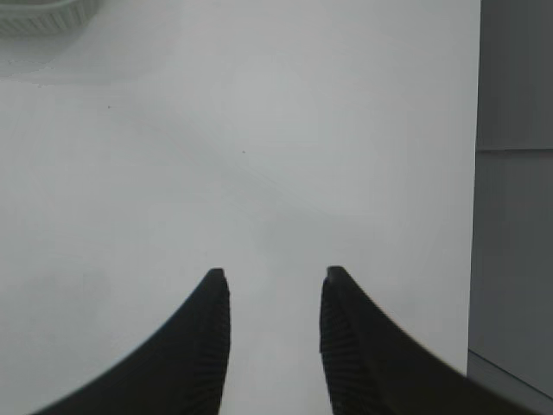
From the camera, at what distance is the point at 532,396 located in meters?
0.607

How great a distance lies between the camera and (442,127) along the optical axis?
15.39 inches

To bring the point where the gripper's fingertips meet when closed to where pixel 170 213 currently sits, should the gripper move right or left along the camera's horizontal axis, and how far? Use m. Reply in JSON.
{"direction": "left", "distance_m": 0.079}

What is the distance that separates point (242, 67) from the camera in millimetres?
326

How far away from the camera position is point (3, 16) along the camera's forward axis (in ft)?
0.677

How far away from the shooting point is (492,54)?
60.9cm

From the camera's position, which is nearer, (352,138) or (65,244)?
(65,244)

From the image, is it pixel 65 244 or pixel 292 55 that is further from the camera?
pixel 292 55

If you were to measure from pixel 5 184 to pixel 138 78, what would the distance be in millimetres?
113

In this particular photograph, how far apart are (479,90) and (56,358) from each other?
0.628 meters

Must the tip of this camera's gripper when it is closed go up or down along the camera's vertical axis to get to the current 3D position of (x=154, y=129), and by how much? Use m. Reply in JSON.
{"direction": "up", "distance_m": 0.071}

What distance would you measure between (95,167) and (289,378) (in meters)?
0.231

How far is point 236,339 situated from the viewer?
343mm

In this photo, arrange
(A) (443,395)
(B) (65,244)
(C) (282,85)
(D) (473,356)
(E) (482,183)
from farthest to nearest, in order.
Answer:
(D) (473,356), (E) (482,183), (C) (282,85), (B) (65,244), (A) (443,395)

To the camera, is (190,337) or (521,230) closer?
(190,337)

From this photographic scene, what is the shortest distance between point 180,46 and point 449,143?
253 millimetres

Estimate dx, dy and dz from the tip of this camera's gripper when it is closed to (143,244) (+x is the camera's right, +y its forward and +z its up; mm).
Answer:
(-98, 191, -13)

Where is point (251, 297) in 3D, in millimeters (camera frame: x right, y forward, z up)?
(-22, 344, -86)

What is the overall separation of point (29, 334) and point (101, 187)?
0.111 m

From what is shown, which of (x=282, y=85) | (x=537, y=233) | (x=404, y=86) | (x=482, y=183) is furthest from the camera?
(x=482, y=183)

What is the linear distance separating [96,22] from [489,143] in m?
0.555

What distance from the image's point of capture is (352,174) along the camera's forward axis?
365 mm

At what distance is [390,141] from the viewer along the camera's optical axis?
374mm

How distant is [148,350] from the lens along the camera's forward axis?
0.255ft

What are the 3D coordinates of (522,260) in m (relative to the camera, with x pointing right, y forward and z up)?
(0.341, 0.598, -0.096)

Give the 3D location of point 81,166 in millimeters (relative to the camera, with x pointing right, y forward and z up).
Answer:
(-136, 295, 18)

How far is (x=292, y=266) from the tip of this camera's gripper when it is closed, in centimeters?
23.6
